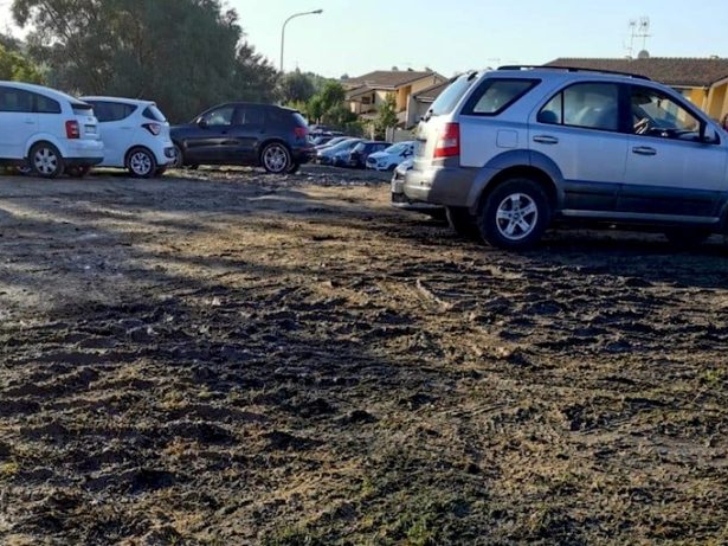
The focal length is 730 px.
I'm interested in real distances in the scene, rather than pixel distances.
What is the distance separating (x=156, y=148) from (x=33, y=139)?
2.62 meters

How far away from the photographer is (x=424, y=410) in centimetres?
363

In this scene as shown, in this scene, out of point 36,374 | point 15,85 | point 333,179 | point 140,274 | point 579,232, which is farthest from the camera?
point 333,179

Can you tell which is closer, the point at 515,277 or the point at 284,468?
the point at 284,468

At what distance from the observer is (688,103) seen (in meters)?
8.10

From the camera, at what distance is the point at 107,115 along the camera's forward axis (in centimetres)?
1527

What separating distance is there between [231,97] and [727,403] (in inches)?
1477

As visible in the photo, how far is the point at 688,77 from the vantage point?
41436 millimetres

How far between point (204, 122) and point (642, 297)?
13.9 meters

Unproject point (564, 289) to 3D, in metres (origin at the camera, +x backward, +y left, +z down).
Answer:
(-6.21, -1.68, 0.14)

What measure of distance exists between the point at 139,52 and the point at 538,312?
36225 mm

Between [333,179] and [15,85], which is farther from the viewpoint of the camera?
[333,179]

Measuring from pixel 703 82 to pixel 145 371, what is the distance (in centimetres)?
4240

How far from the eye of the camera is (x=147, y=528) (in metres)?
2.58

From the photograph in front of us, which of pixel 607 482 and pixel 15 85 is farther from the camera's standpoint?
pixel 15 85

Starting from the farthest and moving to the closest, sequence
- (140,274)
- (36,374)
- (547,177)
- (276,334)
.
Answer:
(547,177), (140,274), (276,334), (36,374)

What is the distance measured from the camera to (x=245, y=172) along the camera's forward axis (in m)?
18.6

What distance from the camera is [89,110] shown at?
13733mm

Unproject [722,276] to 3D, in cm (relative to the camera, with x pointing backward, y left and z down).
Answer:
(-721, -347, 3)

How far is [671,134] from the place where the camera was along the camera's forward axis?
8.03 meters

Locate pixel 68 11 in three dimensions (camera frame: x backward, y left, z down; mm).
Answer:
(-35981, 14697, -12992)

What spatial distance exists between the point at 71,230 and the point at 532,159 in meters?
5.10

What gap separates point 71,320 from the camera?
4788mm
